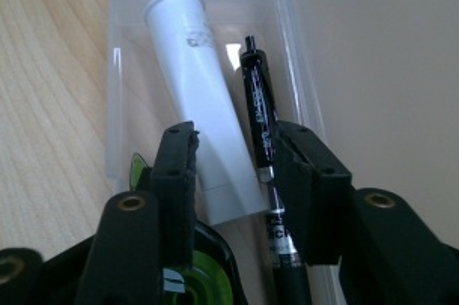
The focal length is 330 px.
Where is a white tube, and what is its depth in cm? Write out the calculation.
Position in the image: (175, 15)
Endpoints: (178, 112), (229, 96)
Apparent size = sqrt((229 - 178)**2 + (112 - 96)**2) = 53 px
True size ~ 1.9 cm
Depth = focal length * true size / apparent size = 330 * 1.9 / 53 = 11.8 cm
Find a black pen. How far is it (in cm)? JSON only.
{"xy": [291, 281], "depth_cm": 11.2}
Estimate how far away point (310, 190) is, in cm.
7.3
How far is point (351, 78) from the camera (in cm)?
15.1
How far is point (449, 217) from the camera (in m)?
0.132
